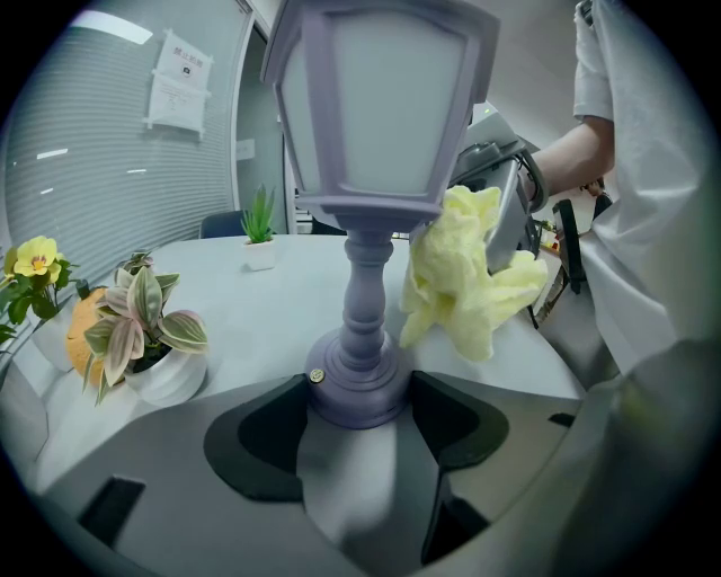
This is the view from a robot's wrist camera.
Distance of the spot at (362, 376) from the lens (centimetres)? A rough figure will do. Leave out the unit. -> 9
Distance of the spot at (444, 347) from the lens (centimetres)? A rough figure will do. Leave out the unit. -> 14
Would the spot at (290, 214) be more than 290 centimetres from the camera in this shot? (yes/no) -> no
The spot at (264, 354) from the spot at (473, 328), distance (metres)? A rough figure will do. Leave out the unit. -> 0.15
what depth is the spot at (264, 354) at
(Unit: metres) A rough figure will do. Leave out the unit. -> 0.12
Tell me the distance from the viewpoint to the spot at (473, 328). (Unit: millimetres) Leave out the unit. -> 64
